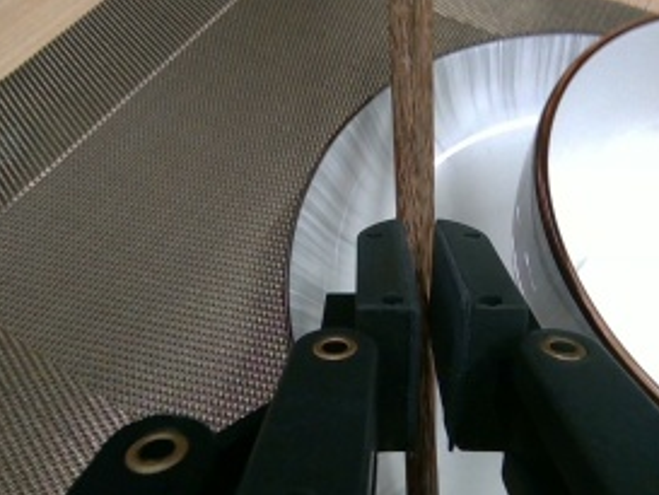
Input: Given the white brown-rimmed plate located at (365, 187) and the surface at (51, 63), return the one closer to the camera.
Output: The white brown-rimmed plate located at (365, 187) is closest.
Input: Can you tell how far the surface at (341, 336) is from the camera?
Output: It's about 7.5 cm away.
Input: In this picture, how far from the camera is the surface at (71, 47)?
Output: 23.4 cm, roughly.
